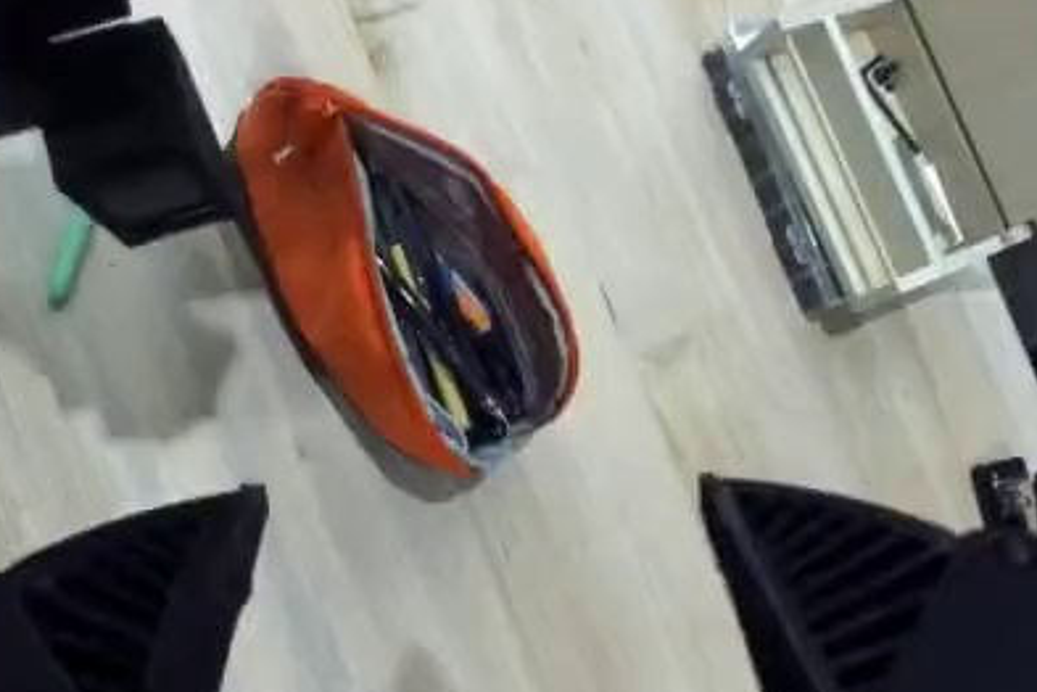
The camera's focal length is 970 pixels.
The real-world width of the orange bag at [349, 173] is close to 0.130 m.
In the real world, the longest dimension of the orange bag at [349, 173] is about 0.219 m.
